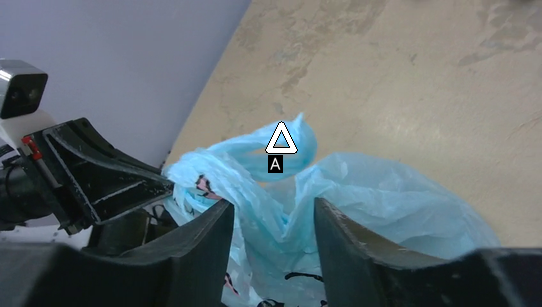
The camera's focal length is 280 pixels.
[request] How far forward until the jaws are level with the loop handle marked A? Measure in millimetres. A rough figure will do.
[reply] 62
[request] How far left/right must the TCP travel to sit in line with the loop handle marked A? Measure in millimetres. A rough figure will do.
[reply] right: 6
